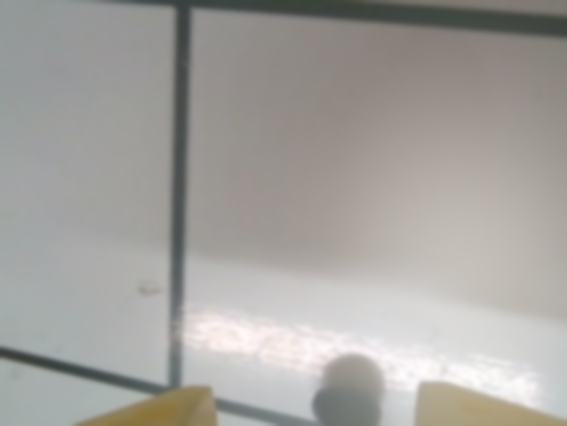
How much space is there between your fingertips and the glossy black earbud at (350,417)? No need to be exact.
~31 mm
